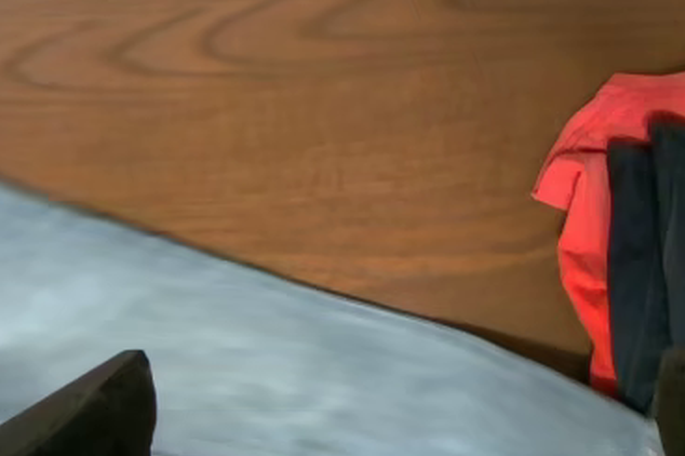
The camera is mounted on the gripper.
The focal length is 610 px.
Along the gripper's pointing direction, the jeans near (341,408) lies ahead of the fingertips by 0.29 metres.
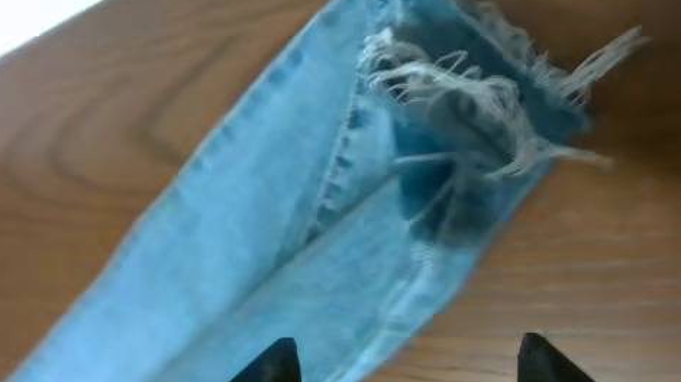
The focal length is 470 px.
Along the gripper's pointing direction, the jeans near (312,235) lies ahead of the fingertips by 0.13 metres.
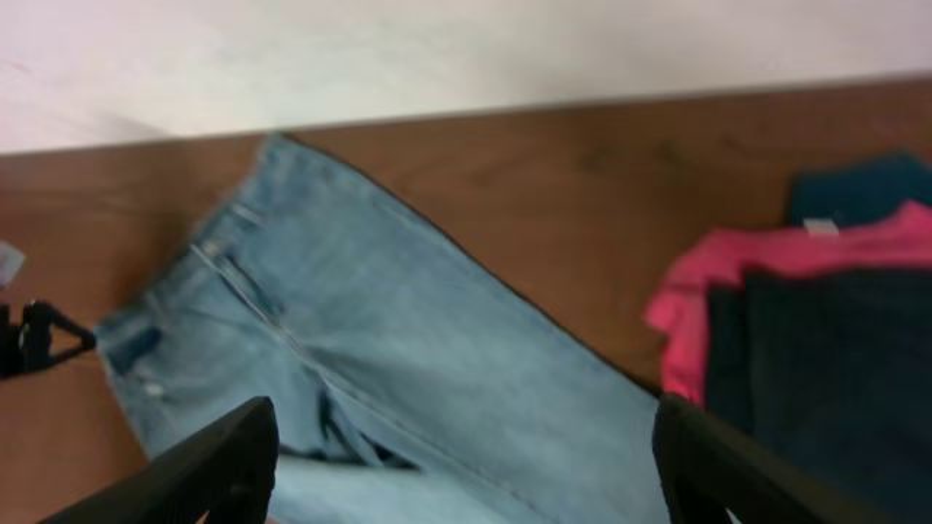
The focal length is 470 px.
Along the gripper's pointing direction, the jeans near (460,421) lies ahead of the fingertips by 0.32 metres.
